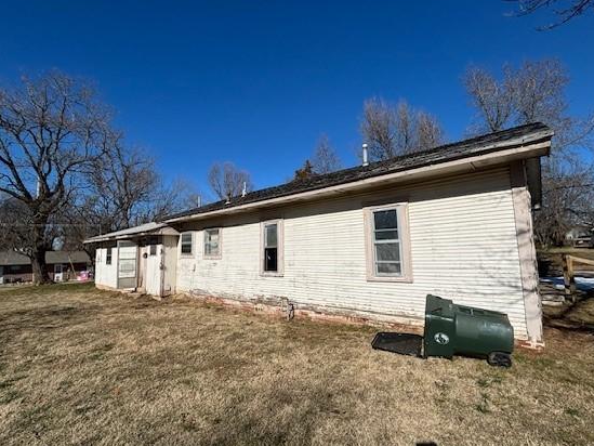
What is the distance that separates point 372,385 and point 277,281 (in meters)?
5.00

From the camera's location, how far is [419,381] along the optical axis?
158 inches

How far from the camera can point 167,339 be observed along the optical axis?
6.28 meters

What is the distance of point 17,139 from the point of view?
1993cm

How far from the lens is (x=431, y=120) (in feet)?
74.4

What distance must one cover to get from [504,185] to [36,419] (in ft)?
24.6

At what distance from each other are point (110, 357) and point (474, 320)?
6103 mm

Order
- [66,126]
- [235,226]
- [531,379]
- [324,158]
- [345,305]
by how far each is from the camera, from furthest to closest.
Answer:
1. [324,158]
2. [66,126]
3. [235,226]
4. [345,305]
5. [531,379]

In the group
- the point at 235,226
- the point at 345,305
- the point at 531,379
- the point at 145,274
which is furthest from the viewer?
the point at 145,274

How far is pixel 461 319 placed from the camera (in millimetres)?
4558

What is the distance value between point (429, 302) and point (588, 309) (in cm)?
578

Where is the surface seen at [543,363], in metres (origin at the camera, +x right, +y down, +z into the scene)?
(3.67, 2.09, 4.44)

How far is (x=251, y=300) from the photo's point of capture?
9.24 metres

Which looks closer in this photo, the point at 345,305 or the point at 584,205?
the point at 345,305

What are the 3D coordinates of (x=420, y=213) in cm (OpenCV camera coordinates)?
(260, -19, 628)

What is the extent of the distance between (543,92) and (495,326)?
2048 cm

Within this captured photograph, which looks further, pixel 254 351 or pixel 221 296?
pixel 221 296

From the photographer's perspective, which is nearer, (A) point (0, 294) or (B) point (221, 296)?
(B) point (221, 296)

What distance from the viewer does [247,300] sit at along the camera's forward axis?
937cm

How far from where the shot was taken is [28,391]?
390 centimetres

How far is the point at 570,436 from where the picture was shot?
9.23ft

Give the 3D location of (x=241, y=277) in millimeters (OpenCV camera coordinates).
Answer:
(-1815, 1798, 9658)

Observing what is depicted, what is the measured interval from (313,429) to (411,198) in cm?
488
